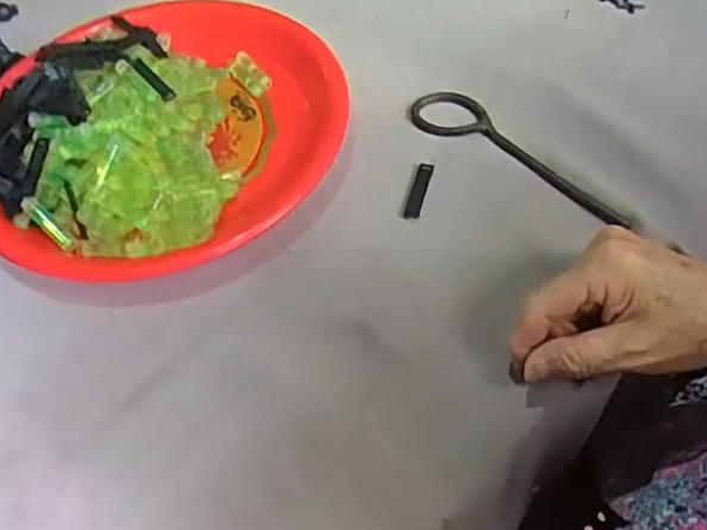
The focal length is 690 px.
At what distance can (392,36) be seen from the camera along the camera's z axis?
550mm

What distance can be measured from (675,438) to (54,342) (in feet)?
1.32

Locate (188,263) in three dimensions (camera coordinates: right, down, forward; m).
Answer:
(-0.100, -0.001, 0.431)

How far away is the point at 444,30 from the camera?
54.5cm

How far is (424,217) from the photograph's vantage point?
448 mm

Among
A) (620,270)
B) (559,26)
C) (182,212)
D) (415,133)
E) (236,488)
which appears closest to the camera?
(620,270)

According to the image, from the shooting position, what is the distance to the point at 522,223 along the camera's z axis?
17.15 inches

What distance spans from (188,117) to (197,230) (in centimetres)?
10.6

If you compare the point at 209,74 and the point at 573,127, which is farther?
the point at 209,74

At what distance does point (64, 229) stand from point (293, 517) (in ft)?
0.79

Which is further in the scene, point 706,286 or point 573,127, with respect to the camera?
point 573,127

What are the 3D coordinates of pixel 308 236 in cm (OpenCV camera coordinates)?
(-2.8, -1.8, 44.5)

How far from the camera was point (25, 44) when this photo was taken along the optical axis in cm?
58.7

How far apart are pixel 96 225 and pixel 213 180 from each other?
7.6 centimetres

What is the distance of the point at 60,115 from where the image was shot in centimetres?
48.1

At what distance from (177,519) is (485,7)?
0.44m

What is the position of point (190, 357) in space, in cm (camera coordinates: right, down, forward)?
(-9.3, 5.3, 40.7)

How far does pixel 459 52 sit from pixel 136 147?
24.9 cm

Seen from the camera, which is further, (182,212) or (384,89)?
(384,89)

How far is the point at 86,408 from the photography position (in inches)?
15.66

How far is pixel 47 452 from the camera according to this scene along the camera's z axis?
0.39 m

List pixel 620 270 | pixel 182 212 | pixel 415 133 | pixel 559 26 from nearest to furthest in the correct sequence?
pixel 620 270 → pixel 182 212 → pixel 415 133 → pixel 559 26

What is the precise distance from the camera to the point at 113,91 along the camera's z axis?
506 mm
